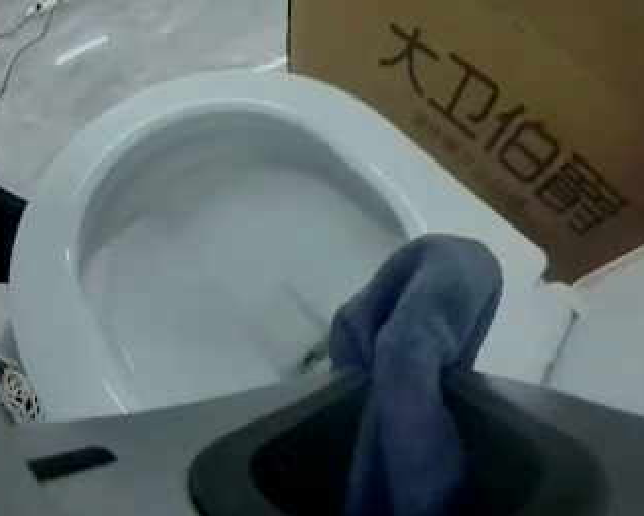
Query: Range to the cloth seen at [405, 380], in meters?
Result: 0.094 meters
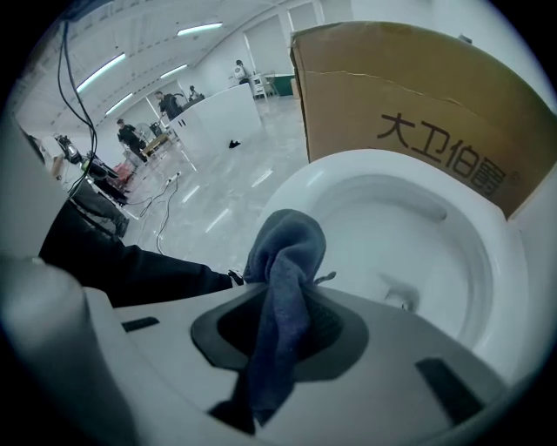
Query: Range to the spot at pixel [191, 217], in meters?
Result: 0.807 meters
